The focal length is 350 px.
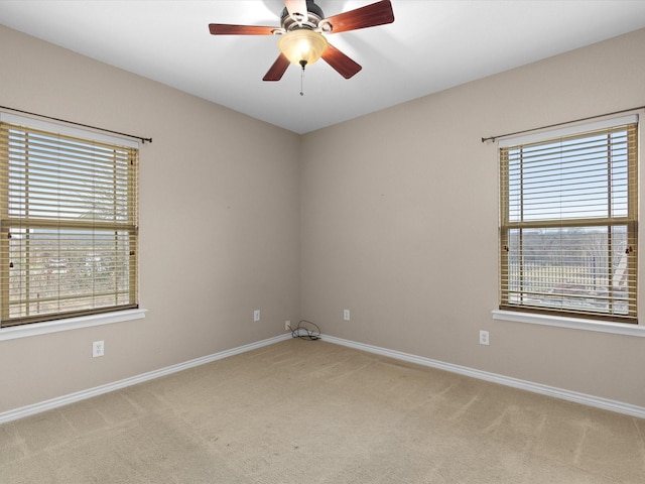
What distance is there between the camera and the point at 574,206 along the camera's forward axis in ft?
8.89

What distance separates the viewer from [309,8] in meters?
1.96

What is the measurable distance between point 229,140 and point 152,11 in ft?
5.19

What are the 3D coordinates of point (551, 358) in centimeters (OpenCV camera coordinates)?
(182, 92, 276)

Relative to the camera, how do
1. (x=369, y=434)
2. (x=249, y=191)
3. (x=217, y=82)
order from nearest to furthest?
(x=369, y=434) → (x=217, y=82) → (x=249, y=191)

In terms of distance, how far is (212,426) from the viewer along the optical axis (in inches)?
90.7

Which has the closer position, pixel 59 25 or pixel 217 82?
pixel 59 25

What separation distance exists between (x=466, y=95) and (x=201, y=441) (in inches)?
137

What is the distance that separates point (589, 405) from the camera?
2.58 m

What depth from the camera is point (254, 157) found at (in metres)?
4.02

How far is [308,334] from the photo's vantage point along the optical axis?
4445 millimetres

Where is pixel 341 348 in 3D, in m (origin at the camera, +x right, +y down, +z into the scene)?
(0.21, 1.22, 3.98)

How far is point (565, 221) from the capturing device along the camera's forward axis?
274cm

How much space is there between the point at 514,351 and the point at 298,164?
3206 millimetres

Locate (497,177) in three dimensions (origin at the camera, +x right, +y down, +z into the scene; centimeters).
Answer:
(152, -56, 303)

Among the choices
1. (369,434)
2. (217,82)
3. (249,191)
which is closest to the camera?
(369,434)

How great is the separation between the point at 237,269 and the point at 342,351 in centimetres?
148

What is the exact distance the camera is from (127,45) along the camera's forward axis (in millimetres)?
2588

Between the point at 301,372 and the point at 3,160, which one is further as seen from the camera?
the point at 301,372

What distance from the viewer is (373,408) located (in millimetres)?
2551

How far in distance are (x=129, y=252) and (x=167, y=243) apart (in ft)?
1.09

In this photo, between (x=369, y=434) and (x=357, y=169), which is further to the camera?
(x=357, y=169)

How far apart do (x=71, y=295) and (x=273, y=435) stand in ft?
6.19
